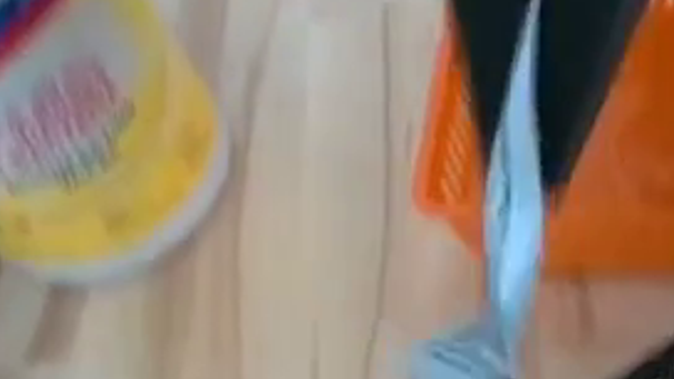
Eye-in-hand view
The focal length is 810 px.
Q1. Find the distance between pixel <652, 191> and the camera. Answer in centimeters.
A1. about 28.6 cm

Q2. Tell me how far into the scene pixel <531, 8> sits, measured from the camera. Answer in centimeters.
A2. about 9.3 cm

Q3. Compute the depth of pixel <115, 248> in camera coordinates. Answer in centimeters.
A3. about 32.8 cm

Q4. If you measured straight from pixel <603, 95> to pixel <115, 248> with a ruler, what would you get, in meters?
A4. about 0.258 m

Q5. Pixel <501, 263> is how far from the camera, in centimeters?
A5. about 9.7 cm

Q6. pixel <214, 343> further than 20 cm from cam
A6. yes

